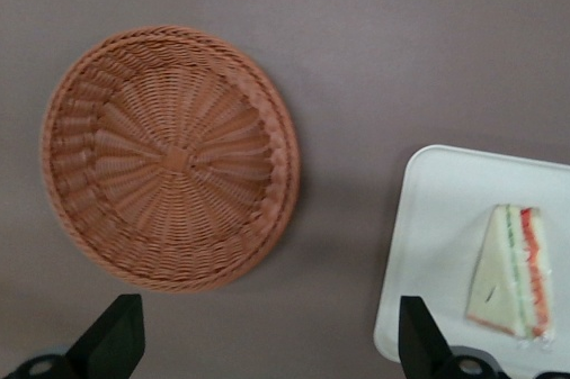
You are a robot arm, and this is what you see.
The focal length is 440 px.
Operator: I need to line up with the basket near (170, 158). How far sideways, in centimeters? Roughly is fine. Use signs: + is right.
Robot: -15
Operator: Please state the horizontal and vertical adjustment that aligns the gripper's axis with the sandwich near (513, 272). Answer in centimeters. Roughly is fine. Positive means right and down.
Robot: 22, 11
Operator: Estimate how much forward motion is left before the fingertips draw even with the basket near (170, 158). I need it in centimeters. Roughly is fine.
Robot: 35
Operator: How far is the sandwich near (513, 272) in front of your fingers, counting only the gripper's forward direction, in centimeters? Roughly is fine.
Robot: 26
